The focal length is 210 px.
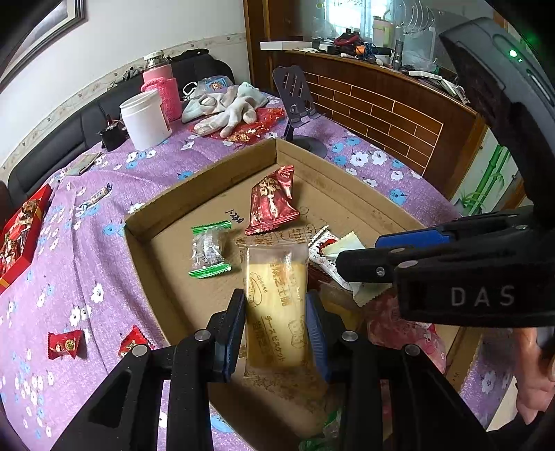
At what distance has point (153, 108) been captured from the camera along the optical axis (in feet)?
0.943

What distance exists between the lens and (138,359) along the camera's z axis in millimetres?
58

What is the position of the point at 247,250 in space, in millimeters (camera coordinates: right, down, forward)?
(-15, 6, 120)

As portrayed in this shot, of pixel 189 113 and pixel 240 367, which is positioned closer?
pixel 240 367

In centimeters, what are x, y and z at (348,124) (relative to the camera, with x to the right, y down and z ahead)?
(33.8, -52.3, 82.7)

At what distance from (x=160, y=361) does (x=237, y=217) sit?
0.557ft

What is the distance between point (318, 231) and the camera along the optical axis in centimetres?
20.4

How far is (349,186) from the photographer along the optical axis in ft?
0.677

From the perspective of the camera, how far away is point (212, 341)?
75mm

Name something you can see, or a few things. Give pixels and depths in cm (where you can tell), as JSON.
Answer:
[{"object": "green-edged candy", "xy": [208, 250], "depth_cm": 17.2}, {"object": "dark red snack bag", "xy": [272, 205], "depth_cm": 19.4}, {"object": "cardboard box", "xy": [194, 194], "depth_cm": 21.9}, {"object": "yellow cheese biscuit pack", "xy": [275, 305], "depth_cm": 11.4}, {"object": "purple floral cloth", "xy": [69, 243]}]

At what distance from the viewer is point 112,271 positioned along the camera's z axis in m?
0.182

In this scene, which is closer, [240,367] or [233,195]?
[240,367]

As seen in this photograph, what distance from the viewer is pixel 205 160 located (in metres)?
0.288

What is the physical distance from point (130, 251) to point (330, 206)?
0.670 ft

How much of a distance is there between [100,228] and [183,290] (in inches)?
6.90

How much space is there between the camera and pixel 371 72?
1.856 ft

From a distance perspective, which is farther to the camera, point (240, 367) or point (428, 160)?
point (428, 160)

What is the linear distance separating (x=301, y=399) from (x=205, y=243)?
14.6 centimetres
